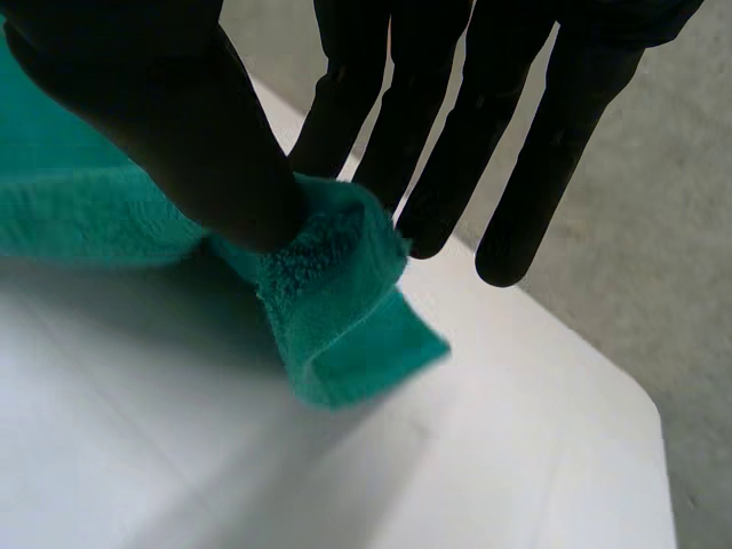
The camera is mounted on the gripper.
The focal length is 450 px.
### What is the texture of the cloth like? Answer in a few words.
Soft and fuzzy, like terry cloth.

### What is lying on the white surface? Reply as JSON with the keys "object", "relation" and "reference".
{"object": "green towel", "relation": "on", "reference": "white surface"}

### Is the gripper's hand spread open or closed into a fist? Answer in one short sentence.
The hand is open, with its fingers extended rather than curled into a fist.

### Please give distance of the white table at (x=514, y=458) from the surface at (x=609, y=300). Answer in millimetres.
Approx. 343mm.

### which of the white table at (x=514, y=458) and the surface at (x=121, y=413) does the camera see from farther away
The white table at (x=514, y=458).

